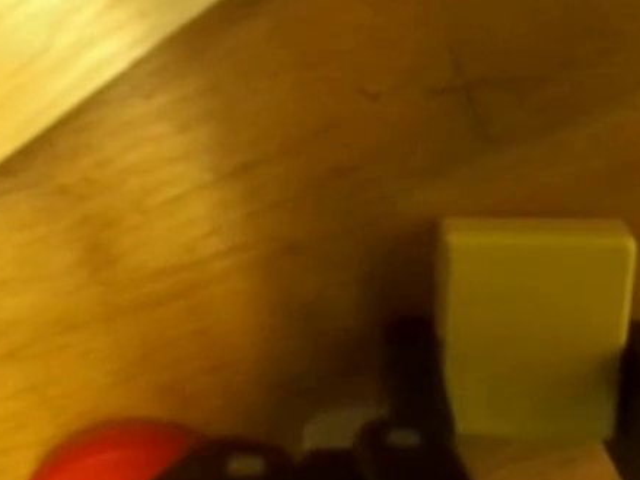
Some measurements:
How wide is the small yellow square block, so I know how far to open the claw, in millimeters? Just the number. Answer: 28
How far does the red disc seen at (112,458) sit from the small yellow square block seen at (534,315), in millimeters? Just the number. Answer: 69
